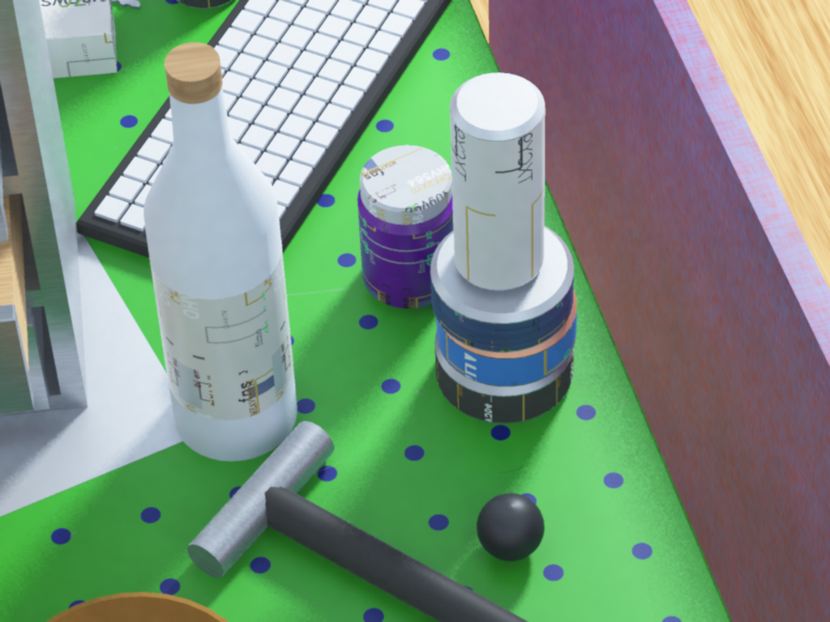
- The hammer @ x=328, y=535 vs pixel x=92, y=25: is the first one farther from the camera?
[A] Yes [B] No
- [B] No
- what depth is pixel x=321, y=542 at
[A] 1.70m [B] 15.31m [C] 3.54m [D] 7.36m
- [A] 1.70m
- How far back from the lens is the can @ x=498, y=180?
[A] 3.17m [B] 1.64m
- [B] 1.64m
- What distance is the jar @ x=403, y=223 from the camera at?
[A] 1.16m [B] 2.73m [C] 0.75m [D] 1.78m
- [D] 1.78m
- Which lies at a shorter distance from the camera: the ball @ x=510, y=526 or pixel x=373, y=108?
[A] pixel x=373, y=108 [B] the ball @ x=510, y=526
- [B] the ball @ x=510, y=526
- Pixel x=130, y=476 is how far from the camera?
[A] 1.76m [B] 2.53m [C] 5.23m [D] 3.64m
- [A] 1.76m
